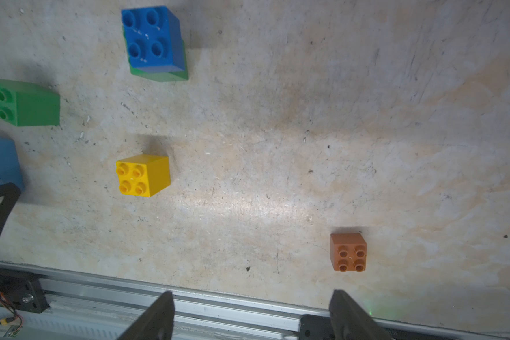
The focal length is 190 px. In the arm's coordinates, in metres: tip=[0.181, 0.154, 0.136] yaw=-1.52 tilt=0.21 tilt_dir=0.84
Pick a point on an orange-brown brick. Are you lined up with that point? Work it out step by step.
Orange-brown brick: at (348, 244)
Spot straight below the gripper: (274, 194)
Offset right in the image ~ 0.078 m
Offset up in the image ~ -0.039 m
Image right, in the arm's axes = (cos(yaw), sin(yaw)) = (cos(-1.52), sin(-1.52)) = (0.051, -0.999)
Image up, in the arm's axes = (-sin(yaw), cos(yaw)) = (0.999, 0.051)
Move = offset right * image right + offset up * image up = 0.078 * (0.051, -0.999) + (-0.039) * (0.999, 0.051) = (-0.035, -0.080) m
Goal = tip + move = (0.181, 0.154) + (-0.035, -0.080) = (0.146, 0.074) m
Length of the move = sqrt((-0.035)**2 + (-0.080)**2) = 0.087 m
Lined up (within 0.02 m)? 0.087 >= 0.02, so no
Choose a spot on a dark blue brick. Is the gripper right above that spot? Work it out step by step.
Dark blue brick: at (152, 25)
Spot straight below the gripper: (274, 194)
Offset right in the image ~ -0.081 m
Offset up in the image ~ 0.129 m
Image right, in the arm's axes = (cos(yaw), sin(yaw)) = (cos(-1.52), sin(-1.52)) = (0.051, -0.999)
Image up, in the arm's axes = (-sin(yaw), cos(yaw)) = (0.999, 0.051)
Move = offset right * image right + offset up * image up = -0.081 * (0.051, -0.999) + 0.129 * (0.999, 0.051) = (0.125, 0.087) m
Goal = tip + move = (0.181, 0.154) + (0.125, 0.087) = (0.306, 0.241) m
Length of the move = sqrt(0.125**2 + 0.087**2) = 0.152 m
Lined up (within 0.02 m)? 0.152 >= 0.02, so no
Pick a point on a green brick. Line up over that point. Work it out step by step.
Green brick: at (25, 105)
Spot straight below the gripper: (274, 194)
Offset right in the image ~ -0.244 m
Offset up in the image ~ 0.086 m
Image right, in the arm's axes = (cos(yaw), sin(yaw)) = (cos(-1.52), sin(-1.52)) = (0.051, -0.999)
Image up, in the arm's axes = (-sin(yaw), cos(yaw)) = (0.999, 0.051)
Move = offset right * image right + offset up * image up = -0.244 * (0.051, -0.999) + 0.086 * (0.999, 0.051) = (0.073, 0.248) m
Goal = tip + move = (0.181, 0.154) + (0.073, 0.248) = (0.254, 0.402) m
Length of the move = sqrt(0.073**2 + 0.248**2) = 0.259 m
Lined up to begin with (within 0.02 m)? 0.259 >= 0.02, so no
